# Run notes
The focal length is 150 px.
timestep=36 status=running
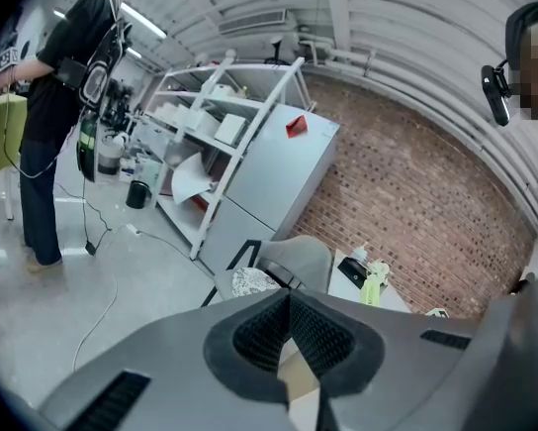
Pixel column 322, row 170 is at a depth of 1.22 m.
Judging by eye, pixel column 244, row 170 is 1.13 m from the camera.
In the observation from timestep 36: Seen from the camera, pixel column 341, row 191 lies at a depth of 1.40 m.
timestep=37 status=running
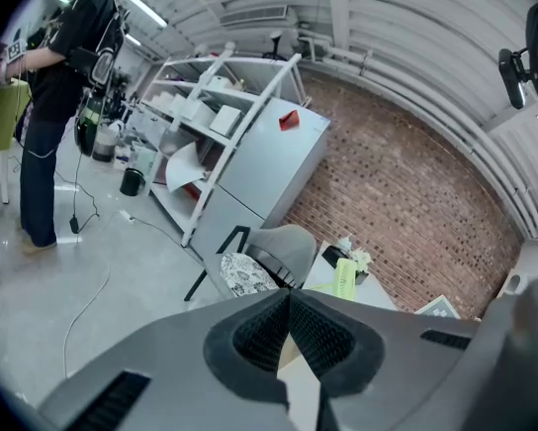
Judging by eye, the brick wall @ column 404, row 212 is 1.18 m from the camera.
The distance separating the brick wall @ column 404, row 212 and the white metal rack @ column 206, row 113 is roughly 2.31 m.
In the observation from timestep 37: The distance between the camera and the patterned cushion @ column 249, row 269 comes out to 0.85 m.
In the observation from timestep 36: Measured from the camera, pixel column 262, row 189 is 1.07 m away.
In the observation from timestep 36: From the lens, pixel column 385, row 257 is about 1.19 m away.
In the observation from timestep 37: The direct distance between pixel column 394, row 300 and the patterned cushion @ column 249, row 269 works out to 1.66 m.
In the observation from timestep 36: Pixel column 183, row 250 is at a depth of 1.37 m.
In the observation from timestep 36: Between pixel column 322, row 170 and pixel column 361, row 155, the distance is 0.54 m.
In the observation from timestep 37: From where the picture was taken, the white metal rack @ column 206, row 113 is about 1.36 m away.
